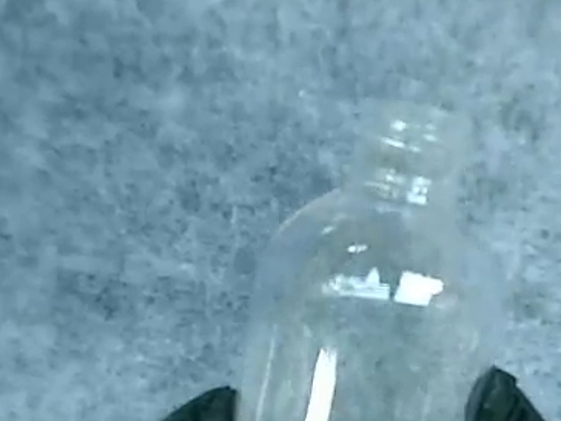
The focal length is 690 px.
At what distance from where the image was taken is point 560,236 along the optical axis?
12.6 cm

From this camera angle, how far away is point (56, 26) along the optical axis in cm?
12.4

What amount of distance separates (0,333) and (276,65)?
71 millimetres

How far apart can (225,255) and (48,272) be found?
0.104ft

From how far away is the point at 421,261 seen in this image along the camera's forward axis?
0.402 feet

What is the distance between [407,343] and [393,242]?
0.063ft

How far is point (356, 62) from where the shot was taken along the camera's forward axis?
0.403 ft

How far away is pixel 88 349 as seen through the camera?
13.5cm

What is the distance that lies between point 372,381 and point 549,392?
1.48 inches

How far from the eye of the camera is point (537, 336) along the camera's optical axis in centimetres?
13.0

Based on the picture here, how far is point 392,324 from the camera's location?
0.12 meters

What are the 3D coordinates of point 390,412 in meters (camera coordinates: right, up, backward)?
(0.021, -0.038, -0.127)

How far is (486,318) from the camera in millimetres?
126

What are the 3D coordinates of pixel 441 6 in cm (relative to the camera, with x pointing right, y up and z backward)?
(2.8, 3.5, -12.1)

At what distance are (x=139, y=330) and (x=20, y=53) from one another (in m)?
0.05

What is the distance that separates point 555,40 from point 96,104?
80mm

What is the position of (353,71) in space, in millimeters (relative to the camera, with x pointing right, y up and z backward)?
(13, 24, -123)

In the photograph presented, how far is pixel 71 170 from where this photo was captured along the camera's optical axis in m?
0.13
